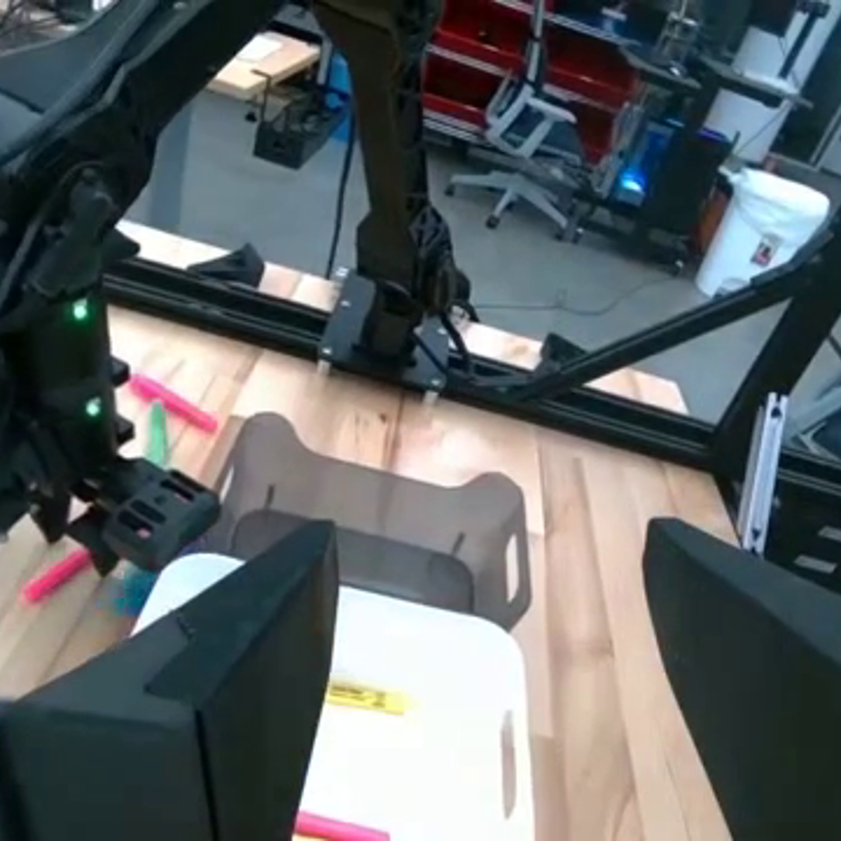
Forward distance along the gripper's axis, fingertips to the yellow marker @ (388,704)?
about 10.5 inches
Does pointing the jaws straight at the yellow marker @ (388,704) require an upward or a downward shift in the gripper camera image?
down
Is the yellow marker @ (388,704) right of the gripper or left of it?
left
